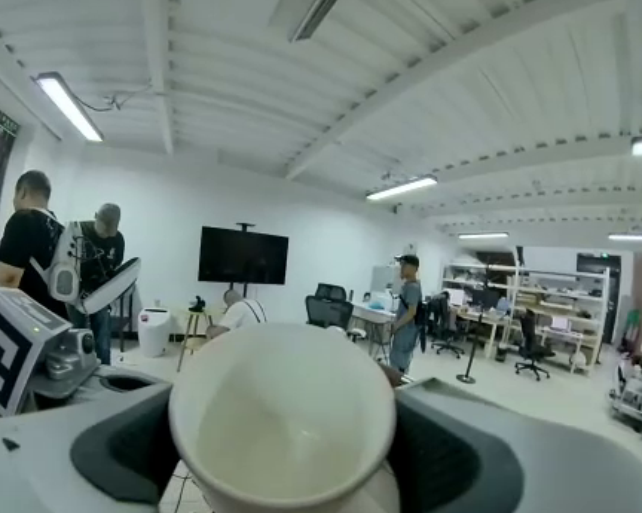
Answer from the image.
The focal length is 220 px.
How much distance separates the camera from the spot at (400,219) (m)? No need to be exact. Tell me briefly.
Somewhere near 4.6 m.
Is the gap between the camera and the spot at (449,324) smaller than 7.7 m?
Yes
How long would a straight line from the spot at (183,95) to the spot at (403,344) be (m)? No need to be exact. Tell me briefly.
Estimated: 3.4 m.
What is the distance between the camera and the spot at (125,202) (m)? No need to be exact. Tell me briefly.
Depth: 2.4 m.
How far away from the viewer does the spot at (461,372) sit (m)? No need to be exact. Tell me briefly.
It's roughly 2.8 m from the lens.
